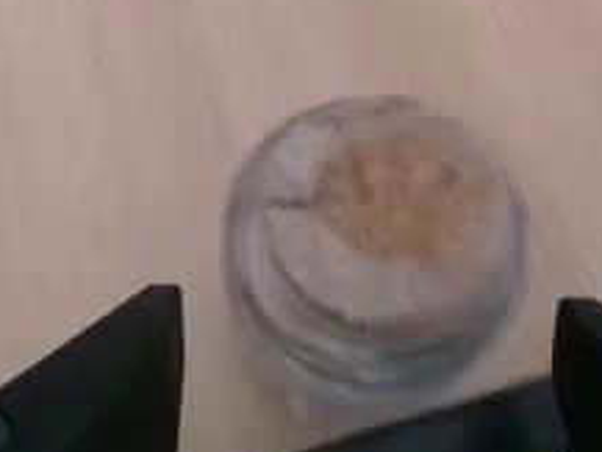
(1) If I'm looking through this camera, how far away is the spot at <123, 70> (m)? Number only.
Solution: 0.179
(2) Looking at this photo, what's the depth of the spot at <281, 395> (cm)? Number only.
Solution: 15.8
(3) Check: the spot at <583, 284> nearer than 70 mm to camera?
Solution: nope
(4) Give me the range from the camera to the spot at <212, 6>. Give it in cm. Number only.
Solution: 18.5
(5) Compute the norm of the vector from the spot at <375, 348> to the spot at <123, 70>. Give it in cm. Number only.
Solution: 8.3
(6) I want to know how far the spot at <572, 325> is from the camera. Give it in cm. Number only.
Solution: 10.2
